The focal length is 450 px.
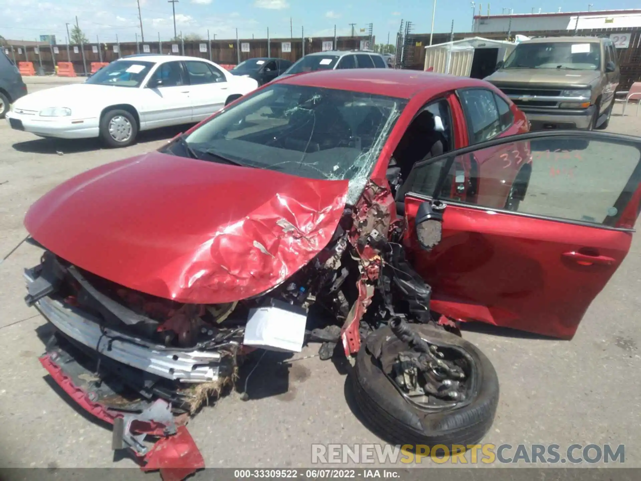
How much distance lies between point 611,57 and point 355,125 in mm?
10555

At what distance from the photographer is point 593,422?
256 centimetres

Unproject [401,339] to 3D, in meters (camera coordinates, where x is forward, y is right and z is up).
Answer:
(2.55, 0.45, -0.55)

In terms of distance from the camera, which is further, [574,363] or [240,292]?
[574,363]

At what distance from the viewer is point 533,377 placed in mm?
2881

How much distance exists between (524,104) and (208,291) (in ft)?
28.3

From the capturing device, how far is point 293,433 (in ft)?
7.90

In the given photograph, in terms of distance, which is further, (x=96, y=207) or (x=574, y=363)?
(x=574, y=363)

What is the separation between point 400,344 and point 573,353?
1.38 metres

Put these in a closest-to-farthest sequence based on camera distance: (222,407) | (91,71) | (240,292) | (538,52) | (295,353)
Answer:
(240,292) → (222,407) → (295,353) → (538,52) → (91,71)

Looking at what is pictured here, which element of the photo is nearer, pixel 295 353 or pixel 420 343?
pixel 420 343

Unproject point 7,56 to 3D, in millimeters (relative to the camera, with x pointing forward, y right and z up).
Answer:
(10867, -7490, 4390)

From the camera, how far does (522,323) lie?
297cm

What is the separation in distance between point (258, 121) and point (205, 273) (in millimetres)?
1883

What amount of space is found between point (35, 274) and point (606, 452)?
3.25 m

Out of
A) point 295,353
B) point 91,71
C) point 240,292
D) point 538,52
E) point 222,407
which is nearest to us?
point 240,292

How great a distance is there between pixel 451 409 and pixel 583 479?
710mm

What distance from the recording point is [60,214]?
2514 mm

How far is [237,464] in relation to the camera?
2.22 metres

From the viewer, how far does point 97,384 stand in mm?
2350

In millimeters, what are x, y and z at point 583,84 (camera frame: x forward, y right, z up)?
(8328, 4815, 2856)

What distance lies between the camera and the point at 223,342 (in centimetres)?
223

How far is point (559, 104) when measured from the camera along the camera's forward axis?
8.49 meters
